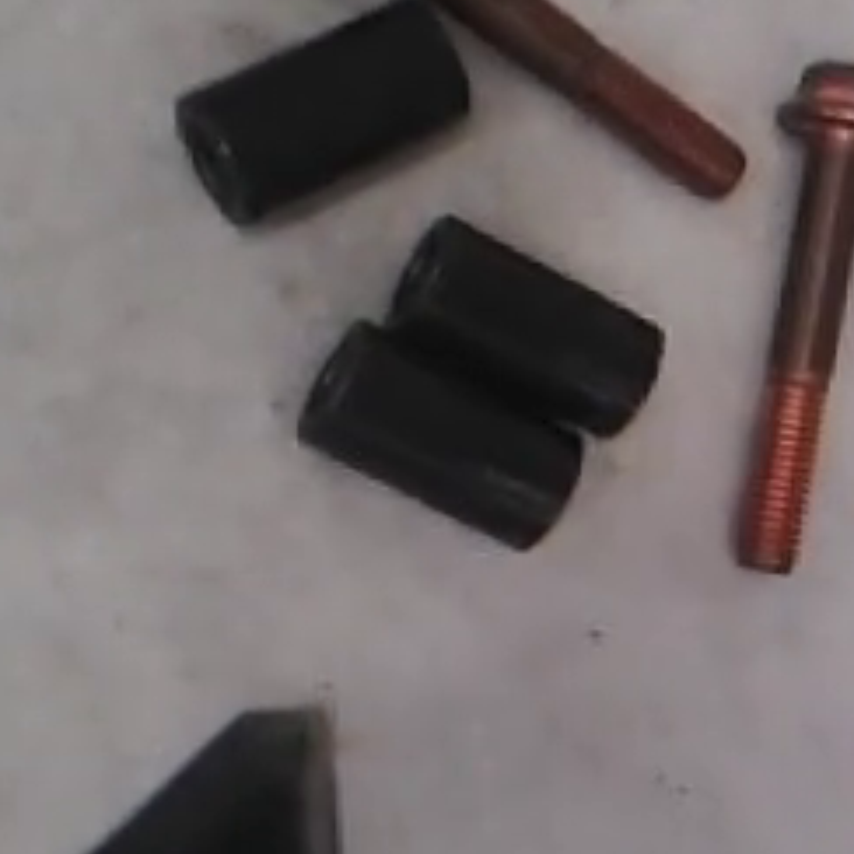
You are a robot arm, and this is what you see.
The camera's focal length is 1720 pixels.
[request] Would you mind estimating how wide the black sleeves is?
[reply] Just about 1.6 cm.
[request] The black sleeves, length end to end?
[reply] Probably 3.6 cm.
